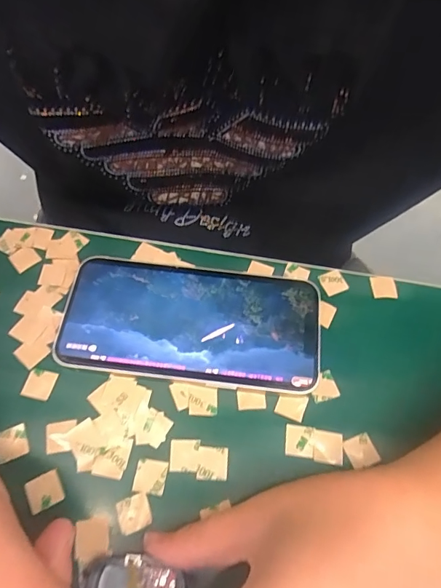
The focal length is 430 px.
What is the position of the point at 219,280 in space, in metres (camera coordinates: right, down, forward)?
(-0.001, -0.008, 0.262)

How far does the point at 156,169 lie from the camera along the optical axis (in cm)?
27.7

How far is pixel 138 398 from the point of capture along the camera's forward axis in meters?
0.23

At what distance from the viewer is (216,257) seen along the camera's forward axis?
0.28 m

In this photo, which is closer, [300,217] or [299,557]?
[299,557]

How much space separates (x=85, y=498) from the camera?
0.687 feet

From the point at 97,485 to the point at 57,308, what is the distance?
0.334 feet

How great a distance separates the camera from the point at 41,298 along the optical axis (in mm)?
259

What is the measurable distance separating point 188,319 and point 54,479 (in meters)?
0.10

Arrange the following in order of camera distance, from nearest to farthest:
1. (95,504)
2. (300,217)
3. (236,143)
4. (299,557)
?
(299,557), (95,504), (236,143), (300,217)

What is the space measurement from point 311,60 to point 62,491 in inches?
9.04

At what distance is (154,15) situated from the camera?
0.18 meters

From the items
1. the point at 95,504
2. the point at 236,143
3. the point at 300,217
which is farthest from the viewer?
the point at 300,217

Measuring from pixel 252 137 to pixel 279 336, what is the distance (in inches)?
4.38

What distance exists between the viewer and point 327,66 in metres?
0.19

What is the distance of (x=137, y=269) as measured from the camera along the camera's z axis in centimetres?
26.3

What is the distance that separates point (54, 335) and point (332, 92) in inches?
7.58

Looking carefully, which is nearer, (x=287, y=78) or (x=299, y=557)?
(x=299, y=557)

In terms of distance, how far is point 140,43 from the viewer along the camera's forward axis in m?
0.19

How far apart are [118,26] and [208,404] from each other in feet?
0.60

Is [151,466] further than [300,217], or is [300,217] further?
[300,217]

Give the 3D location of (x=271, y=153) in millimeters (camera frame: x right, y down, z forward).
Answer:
(28, -78, 241)

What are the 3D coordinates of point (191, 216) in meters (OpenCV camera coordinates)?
(-0.020, -0.055, 0.309)
